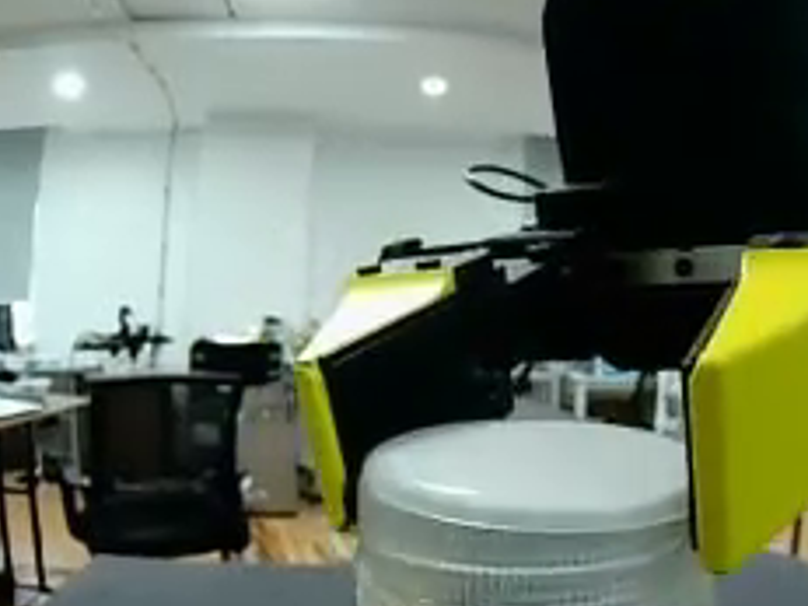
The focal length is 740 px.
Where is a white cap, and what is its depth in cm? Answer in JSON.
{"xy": [533, 583], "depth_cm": 7.9}
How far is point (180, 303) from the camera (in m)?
4.268
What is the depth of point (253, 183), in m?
4.338
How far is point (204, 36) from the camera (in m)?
3.125
